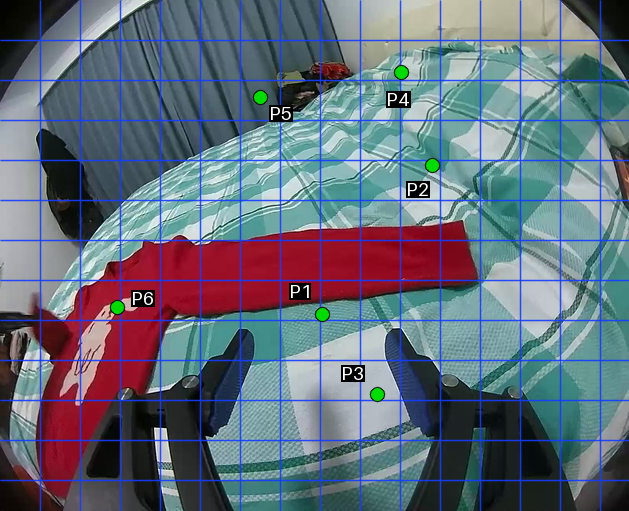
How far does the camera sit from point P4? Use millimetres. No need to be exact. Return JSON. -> {"estimate_mm": 466}
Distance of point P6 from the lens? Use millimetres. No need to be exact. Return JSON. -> {"estimate_mm": 293}
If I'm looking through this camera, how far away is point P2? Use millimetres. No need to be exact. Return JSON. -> {"estimate_mm": 296}
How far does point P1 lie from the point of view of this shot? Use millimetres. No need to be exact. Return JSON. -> {"estimate_mm": 193}
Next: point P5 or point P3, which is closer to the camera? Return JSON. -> {"estimate": "point P3"}
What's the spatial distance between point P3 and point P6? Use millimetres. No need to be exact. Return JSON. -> {"estimate_mm": 399}
